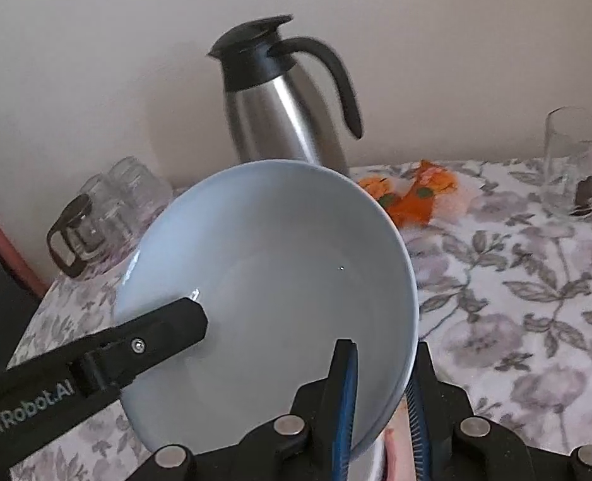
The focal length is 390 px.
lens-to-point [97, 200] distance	66 cm.
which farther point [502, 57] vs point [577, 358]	Point [502, 57].
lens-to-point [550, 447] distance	23 cm.
